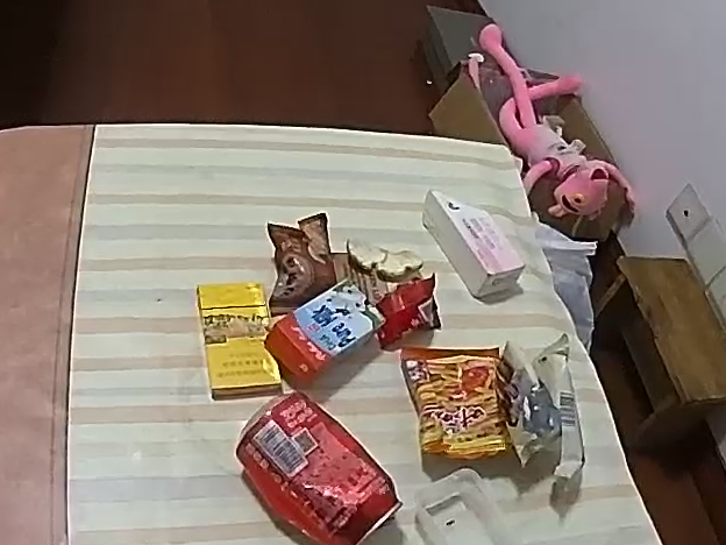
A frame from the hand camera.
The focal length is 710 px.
In this photo, the way the red-and-blue carton at (324, 333) must go, left or right, to reach the pink plush toy at (548, 135) is right.
Pushing the pink plush toy at (548, 135) to the crushed red can at (315, 473) moves it, in depth from the camera, closer
direction to move the yellow box at (234, 339) to reach the orange snack bag at (457, 400), left or right: right
The way the red-and-blue carton at (324, 333) must go, vertically in the frame, to land at the white-pink box at (475, 242) is up.
Going from the yellow box at (234, 339) to the crushed red can at (315, 473) in camera left/right, up/down and forward/back terms: 0.077 meters right, 0.090 meters down and 0.085 meters back.
Since the white-pink box at (475, 242) won't move, the crushed red can at (315, 473) must go to the right in the image to meet it.
Since the wooden stool at (682, 333) won't move, the orange snack bag at (457, 400) must go to the right in the image to meet it.
Along the camera's depth axis, the wooden stool at (682, 333) relative to the orange snack bag at (457, 400) is farther.
